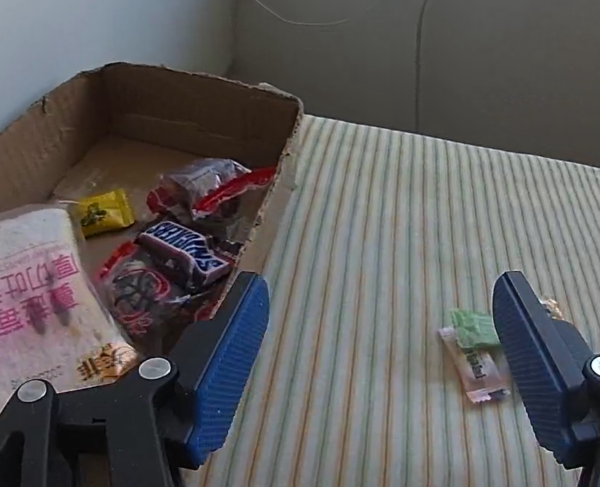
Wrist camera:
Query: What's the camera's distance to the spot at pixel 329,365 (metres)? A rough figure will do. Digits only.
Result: 0.21
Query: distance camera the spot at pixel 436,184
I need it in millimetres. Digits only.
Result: 308
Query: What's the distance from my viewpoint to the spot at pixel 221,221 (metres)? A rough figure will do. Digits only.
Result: 0.23
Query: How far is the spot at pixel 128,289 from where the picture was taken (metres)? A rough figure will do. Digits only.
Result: 0.20
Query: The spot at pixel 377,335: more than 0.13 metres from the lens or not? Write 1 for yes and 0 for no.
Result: 1
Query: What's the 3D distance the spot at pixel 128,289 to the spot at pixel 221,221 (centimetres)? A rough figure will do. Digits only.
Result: 6
